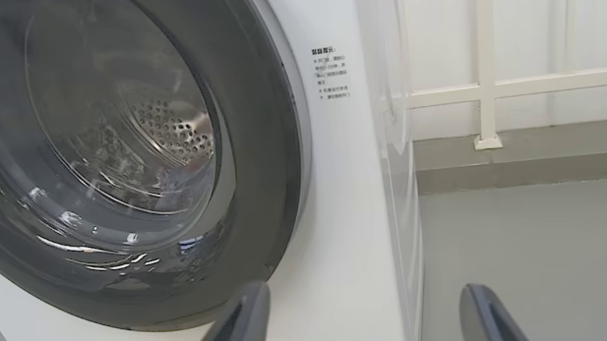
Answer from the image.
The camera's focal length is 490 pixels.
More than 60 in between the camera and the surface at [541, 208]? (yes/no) no
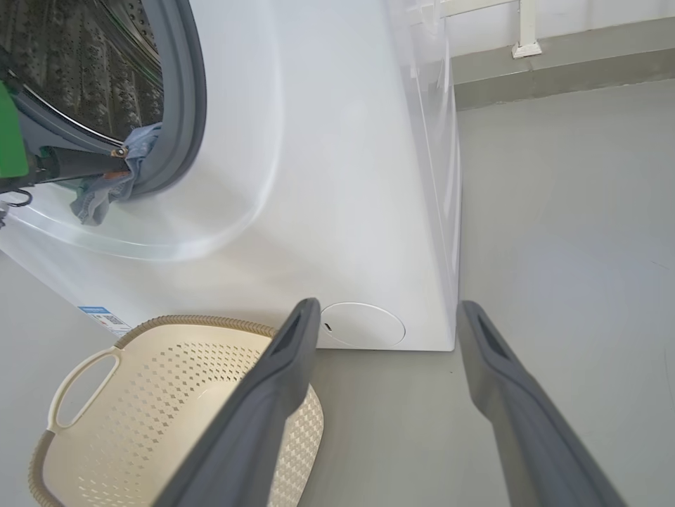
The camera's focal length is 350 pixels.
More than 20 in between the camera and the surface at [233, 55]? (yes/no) no
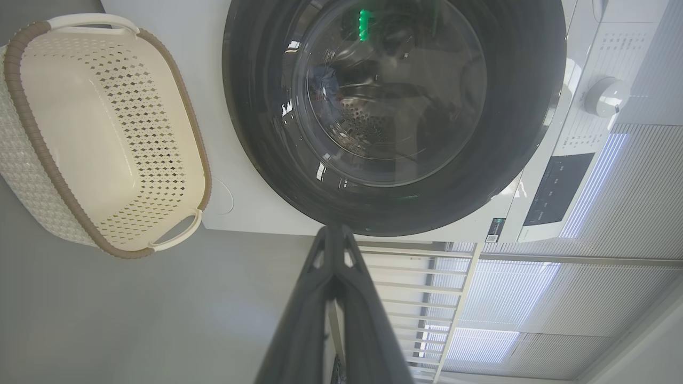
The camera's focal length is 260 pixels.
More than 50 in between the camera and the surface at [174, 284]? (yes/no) no
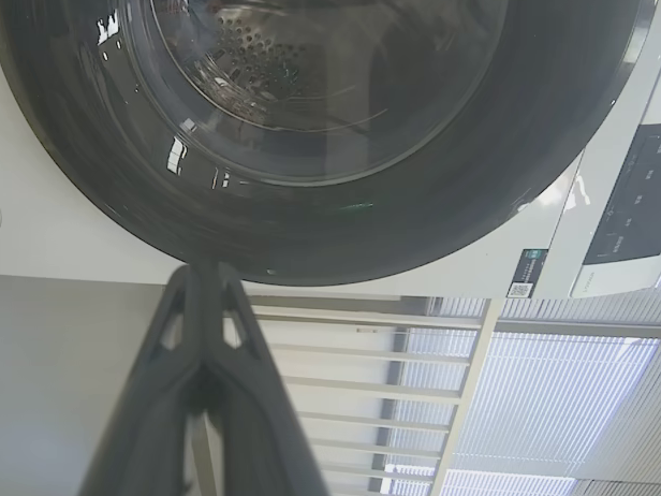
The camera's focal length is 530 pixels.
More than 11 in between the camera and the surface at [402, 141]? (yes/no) yes
